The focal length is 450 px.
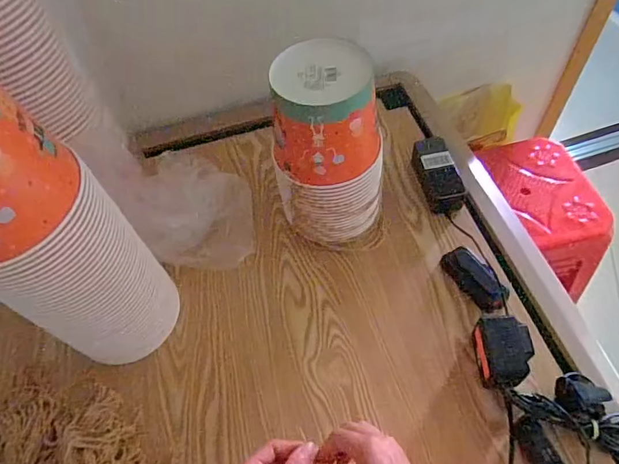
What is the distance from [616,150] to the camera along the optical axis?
189.3 centimetres

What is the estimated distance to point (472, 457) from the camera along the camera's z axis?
0.551 meters

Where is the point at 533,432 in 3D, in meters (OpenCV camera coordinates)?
(0.270, 0.241, 0.544)

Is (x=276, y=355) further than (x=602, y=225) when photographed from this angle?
No

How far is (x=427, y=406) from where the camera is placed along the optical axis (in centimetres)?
58.8

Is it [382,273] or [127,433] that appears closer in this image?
[127,433]

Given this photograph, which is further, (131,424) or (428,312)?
(428,312)

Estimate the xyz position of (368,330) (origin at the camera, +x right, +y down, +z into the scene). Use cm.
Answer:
(8.5, 14.2, 65.2)

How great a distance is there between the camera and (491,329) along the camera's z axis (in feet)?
1.895

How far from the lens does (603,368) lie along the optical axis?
1.957 ft

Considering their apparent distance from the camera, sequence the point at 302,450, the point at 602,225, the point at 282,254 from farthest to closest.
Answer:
1. the point at 602,225
2. the point at 282,254
3. the point at 302,450

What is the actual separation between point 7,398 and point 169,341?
0.731 feet

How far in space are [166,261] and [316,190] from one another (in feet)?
0.888

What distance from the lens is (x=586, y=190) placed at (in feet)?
3.064

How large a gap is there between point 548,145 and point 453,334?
62.1 centimetres

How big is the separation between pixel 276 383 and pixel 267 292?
0.139 metres

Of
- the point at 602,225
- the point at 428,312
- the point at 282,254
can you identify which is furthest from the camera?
the point at 602,225

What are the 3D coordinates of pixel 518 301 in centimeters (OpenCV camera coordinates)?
(29.7, 10.0, 64.3)

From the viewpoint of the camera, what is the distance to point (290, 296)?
2.272ft

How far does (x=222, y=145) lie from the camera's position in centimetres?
87.4

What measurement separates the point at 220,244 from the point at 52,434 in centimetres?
33.7

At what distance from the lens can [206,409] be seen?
612 millimetres

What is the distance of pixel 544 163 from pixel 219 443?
87.5 cm
